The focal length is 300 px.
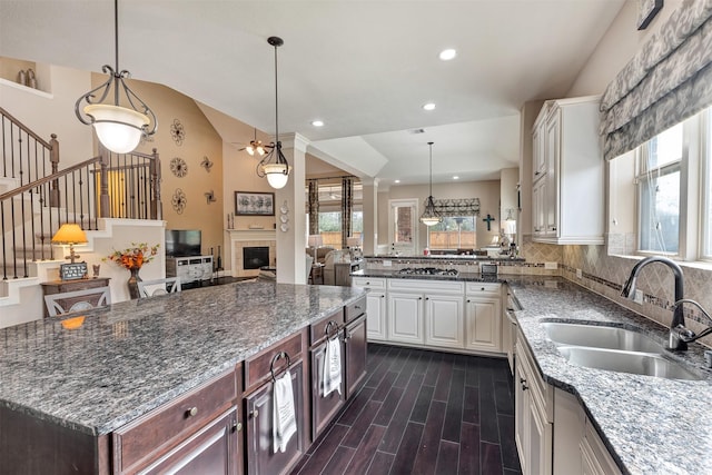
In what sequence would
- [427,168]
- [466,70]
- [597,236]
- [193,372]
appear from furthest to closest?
[427,168], [466,70], [597,236], [193,372]

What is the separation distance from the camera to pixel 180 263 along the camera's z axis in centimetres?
770

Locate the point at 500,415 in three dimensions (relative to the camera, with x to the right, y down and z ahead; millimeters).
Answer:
(1139, 1407, 2400)

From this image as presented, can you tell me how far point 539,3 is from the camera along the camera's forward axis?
6.28ft

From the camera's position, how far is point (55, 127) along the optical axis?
17.3 ft

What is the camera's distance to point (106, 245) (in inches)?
167

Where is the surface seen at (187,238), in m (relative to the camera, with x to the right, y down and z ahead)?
(-4.56, 0.03, 8.22)

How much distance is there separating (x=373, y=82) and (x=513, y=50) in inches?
47.2

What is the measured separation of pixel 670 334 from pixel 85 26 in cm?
388

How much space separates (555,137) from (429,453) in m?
2.45

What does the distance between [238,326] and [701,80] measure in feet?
7.62

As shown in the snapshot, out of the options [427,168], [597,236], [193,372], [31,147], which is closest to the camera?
[193,372]

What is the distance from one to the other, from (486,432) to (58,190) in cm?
618

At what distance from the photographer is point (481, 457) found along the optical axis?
1952 mm

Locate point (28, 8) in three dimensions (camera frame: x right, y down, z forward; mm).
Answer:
(-2133, -1492, 1977)

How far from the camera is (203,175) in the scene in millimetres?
9195

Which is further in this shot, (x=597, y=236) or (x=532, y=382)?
(x=597, y=236)

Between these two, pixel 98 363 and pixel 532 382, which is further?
pixel 532 382

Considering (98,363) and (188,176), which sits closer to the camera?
(98,363)

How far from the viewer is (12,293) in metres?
3.34

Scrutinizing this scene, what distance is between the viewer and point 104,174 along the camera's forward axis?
439 centimetres

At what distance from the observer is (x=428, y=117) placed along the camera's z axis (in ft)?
12.3

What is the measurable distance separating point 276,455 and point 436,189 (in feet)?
29.5
